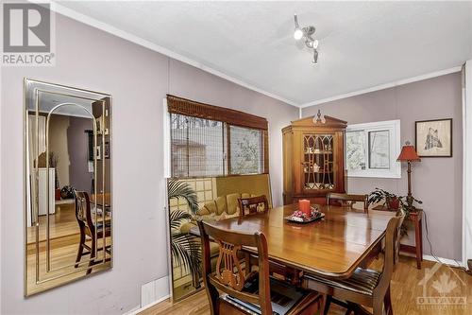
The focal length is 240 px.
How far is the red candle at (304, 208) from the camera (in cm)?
203.1
